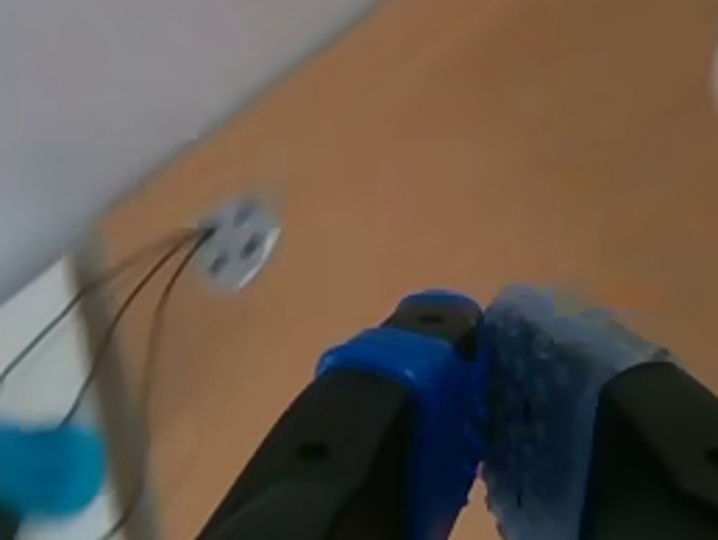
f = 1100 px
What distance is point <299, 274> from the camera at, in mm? 716 mm
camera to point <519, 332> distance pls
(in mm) 119 mm
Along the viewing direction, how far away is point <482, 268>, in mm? 639 mm
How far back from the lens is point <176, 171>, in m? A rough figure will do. 0.82 m
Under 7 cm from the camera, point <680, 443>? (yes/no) no
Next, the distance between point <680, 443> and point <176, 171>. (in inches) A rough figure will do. 29 in
